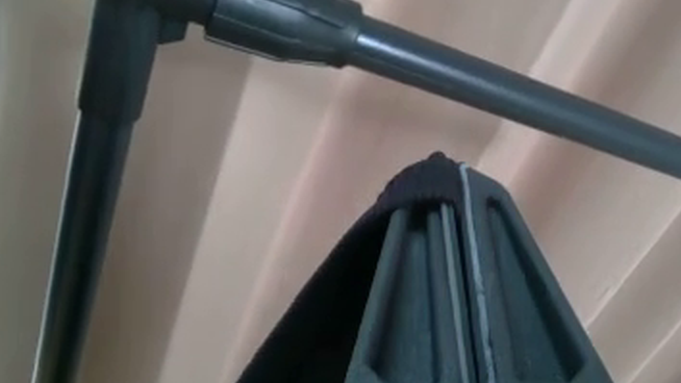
Compute the depth of the surface at [262, 25] in camera coordinates. Report lengths in centimeters.
20.6 centimetres

Depth estimate for the surface at [287, 39], please. Report lengths in centimeters.
21.1 centimetres

How far does the camera sit from the surface at [410, 54]? Report lengths in centimeters.
22.7 centimetres

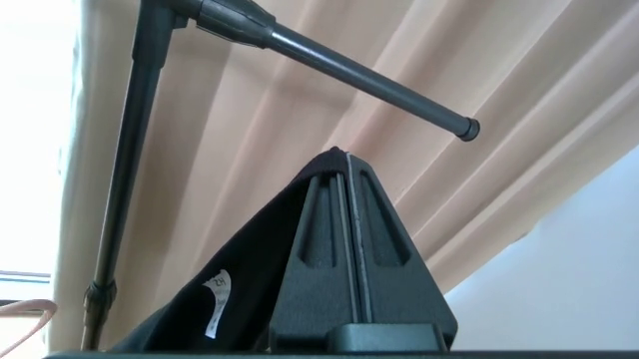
Compute the depth of the surface at [285, 42] in camera coordinates. Report lengths in centimeters.
23.2 centimetres

Depth estimate for the surface at [149, 86], please. Report lengths in centimeters.
23.7 centimetres

How far does the camera sit from the surface at [371, 86]? Report lengths in centimeters.
26.6 centimetres

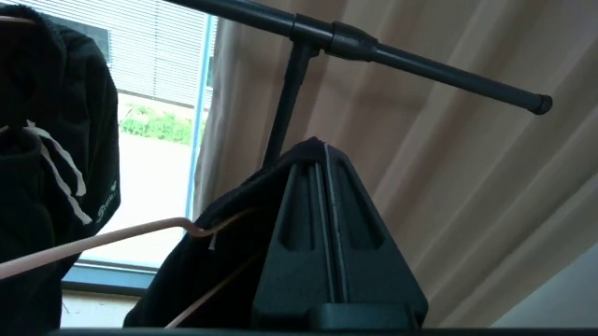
Compute the depth of the surface at [154, 266] in camera coordinates. Report lengths in centimeters.
117.3 centimetres

Depth estimate for the surface at [37, 111], please. Report lengths in centimeters.
38.6 centimetres

How far does the camera sit from the surface at [91, 290]? Report lengths in centimeters.
111.3 centimetres

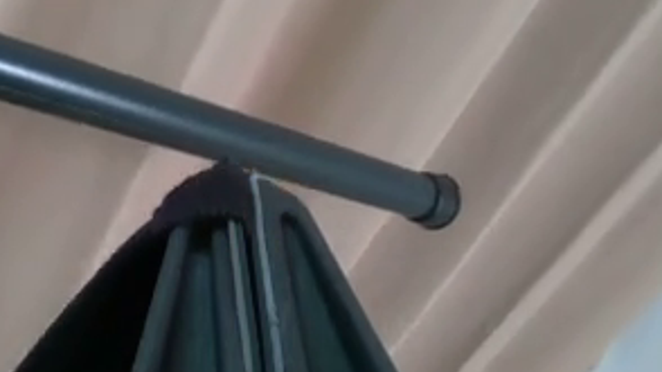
Compute the depth of the surface at [354, 179] in camera coordinates. Report lengths in centimeters.
28.9 centimetres

Depth estimate for the surface at [230, 136], please. Report lengths in centimeters.
24.8 centimetres

How far does the camera sit from the surface at [255, 145]? Report lengths in centimeters.
25.5 centimetres

